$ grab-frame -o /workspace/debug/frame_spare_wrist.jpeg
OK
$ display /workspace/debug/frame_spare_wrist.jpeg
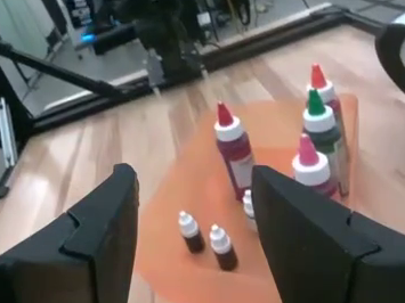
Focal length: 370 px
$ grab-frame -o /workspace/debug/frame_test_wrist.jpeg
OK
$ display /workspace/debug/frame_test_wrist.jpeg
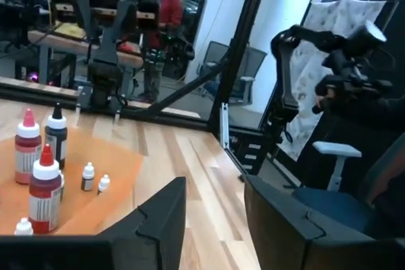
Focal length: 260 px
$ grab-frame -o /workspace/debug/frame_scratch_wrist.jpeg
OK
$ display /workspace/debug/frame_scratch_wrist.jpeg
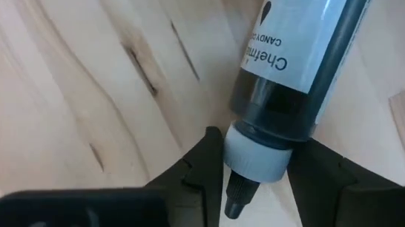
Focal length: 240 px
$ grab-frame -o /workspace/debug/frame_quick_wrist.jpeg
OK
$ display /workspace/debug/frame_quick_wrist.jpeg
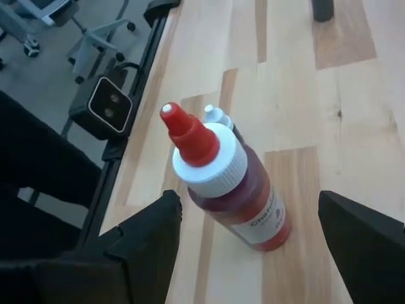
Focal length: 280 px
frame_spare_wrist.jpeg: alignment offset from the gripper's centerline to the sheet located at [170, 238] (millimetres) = 0 to the left, 202 down
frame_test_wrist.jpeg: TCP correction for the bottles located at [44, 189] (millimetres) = 190 to the left, 99 down
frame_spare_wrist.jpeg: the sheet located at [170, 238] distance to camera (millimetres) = 392
